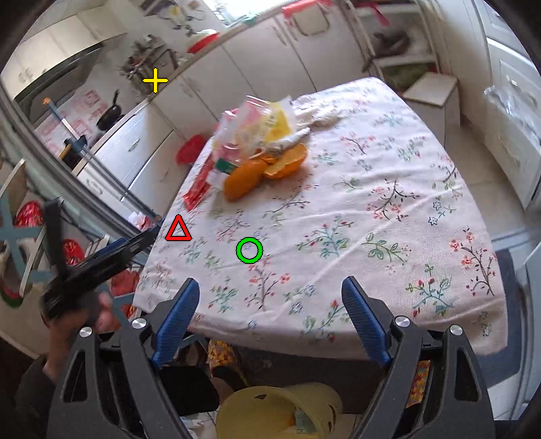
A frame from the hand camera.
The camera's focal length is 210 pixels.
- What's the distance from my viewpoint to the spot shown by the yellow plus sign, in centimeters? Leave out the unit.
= 135.9
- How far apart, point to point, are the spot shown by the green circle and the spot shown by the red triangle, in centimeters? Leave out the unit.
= 19.3
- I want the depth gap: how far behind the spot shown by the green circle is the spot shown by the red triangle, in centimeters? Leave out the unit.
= 12.2
